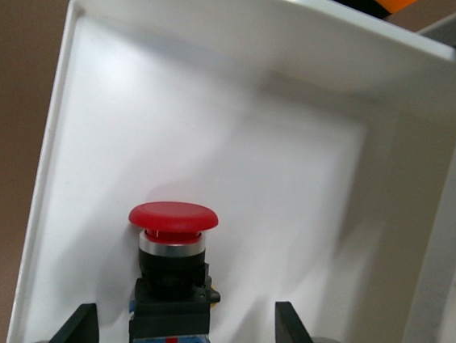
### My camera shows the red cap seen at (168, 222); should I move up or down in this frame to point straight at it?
up

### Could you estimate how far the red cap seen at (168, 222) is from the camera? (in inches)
5.1 inches

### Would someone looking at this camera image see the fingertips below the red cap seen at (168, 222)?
yes

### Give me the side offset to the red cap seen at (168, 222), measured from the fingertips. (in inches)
left 0.2 inches

